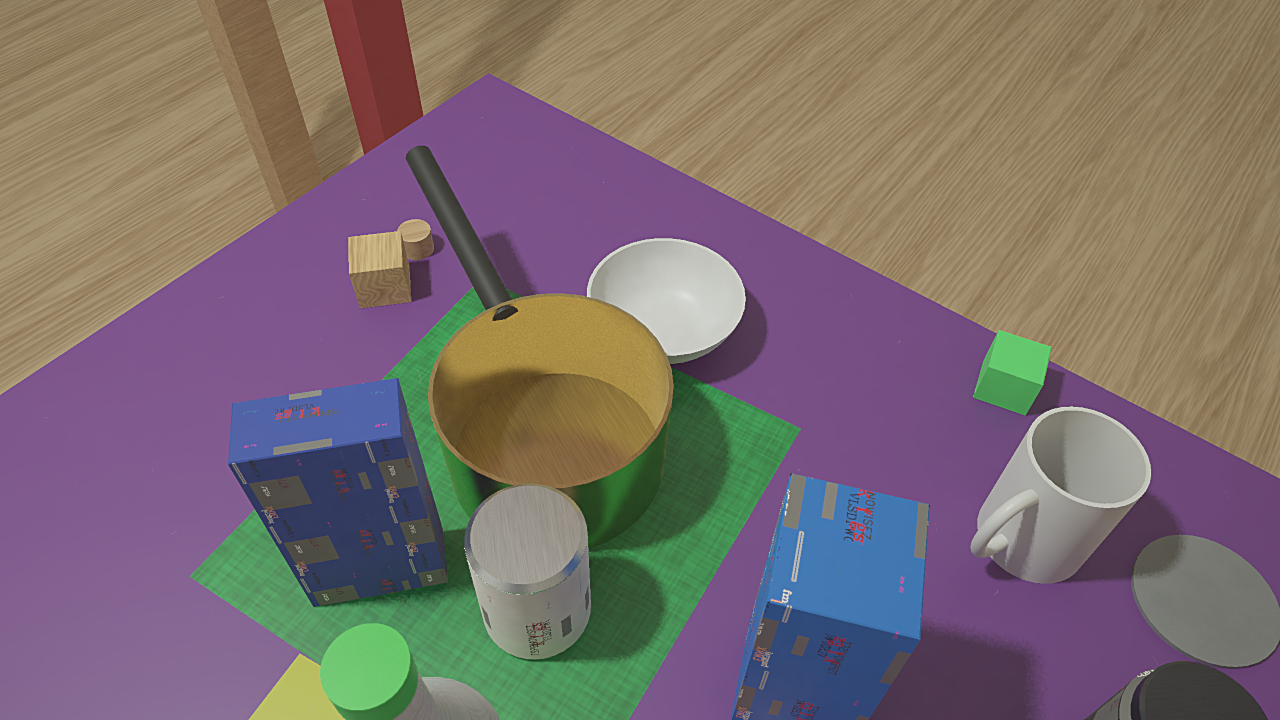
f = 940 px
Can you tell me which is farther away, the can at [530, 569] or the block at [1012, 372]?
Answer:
block
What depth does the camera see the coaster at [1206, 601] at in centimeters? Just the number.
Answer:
65.9
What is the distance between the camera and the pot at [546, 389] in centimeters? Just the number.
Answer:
76.2
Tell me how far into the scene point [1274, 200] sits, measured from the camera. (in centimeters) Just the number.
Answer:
219.4
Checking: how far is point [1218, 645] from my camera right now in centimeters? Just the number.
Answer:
63.9
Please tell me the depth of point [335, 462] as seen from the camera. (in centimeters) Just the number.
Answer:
52.2
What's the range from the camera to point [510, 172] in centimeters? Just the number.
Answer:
93.5
